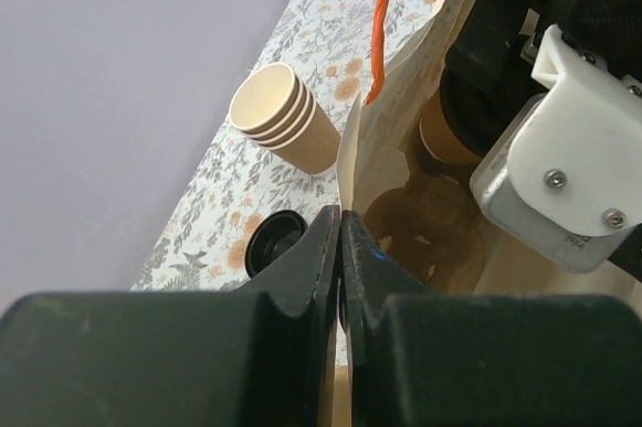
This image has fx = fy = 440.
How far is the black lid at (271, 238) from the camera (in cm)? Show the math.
Actual size ≈ 8.3 cm
Edge pixels: (245, 260), (299, 215)
Size in pixels = √((299 − 245)² + (260 − 215)²) = 70 px
Depth = focal length × actual size / size in pixels = 440 × 8.3 / 70 = 52.2 cm
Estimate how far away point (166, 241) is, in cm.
64.0
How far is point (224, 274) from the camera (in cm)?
54.3
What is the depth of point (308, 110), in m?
0.463
